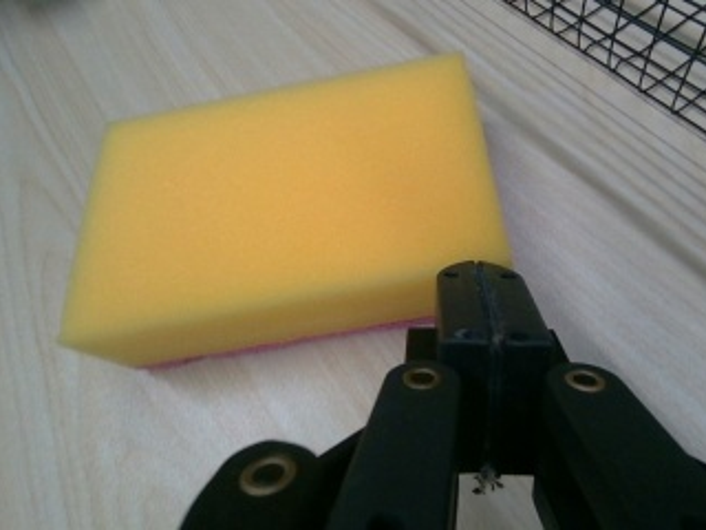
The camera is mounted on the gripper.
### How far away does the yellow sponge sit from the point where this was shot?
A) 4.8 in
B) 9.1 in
A

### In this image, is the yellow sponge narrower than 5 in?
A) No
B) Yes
B

